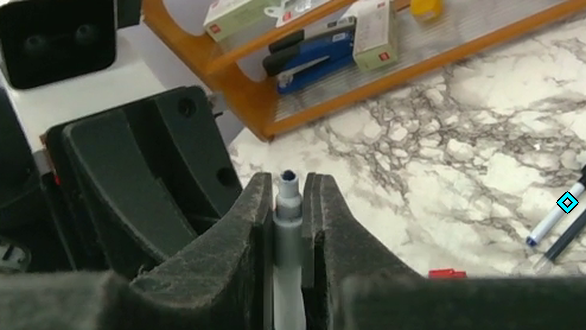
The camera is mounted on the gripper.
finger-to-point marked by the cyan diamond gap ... 38.5 cm
